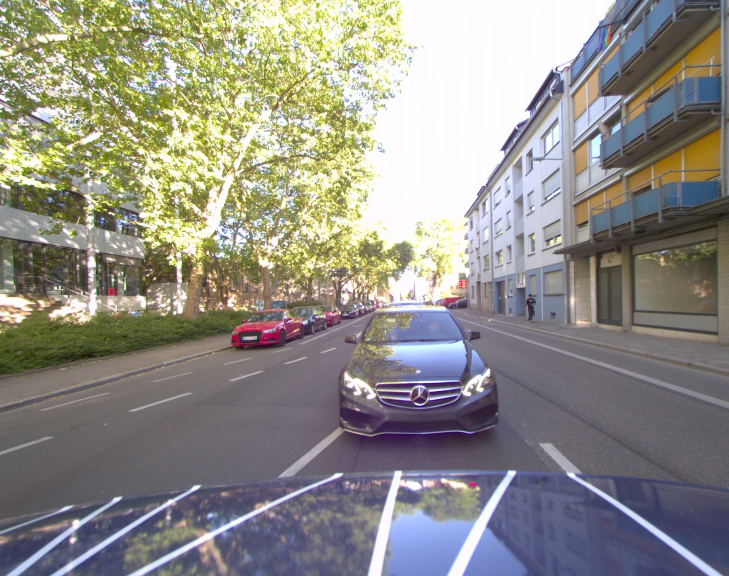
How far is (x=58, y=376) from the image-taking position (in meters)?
9.03

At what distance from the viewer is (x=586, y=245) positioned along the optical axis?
13.1m

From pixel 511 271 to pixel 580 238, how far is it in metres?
10.3

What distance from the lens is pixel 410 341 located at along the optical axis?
21.7 feet

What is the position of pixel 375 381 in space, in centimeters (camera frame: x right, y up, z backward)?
(14, -102, -360)

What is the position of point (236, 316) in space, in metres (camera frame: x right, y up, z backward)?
(-7.06, -1.63, -19.89)

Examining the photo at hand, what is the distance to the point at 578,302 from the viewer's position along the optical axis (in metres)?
15.8

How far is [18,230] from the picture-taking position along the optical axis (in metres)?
21.2

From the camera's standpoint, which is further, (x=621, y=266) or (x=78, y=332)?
(x=621, y=266)

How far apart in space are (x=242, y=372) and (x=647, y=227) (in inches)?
483

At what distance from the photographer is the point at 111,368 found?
32.6 ft

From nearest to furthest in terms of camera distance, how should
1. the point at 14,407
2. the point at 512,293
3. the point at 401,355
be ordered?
the point at 401,355 → the point at 14,407 → the point at 512,293

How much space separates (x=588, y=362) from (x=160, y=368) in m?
11.6

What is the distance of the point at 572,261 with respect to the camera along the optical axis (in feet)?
52.8

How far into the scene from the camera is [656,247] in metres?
10.7

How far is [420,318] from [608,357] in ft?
23.4

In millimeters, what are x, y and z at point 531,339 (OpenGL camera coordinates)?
(7000, -2124, -13157)

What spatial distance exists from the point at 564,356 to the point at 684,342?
4.29 meters

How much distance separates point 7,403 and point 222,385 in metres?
3.54

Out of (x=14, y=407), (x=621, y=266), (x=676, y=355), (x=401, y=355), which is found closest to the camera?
(x=401, y=355)

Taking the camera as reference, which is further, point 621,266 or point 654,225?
point 621,266

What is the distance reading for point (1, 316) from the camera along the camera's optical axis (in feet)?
48.5

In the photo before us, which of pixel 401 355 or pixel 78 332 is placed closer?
pixel 401 355
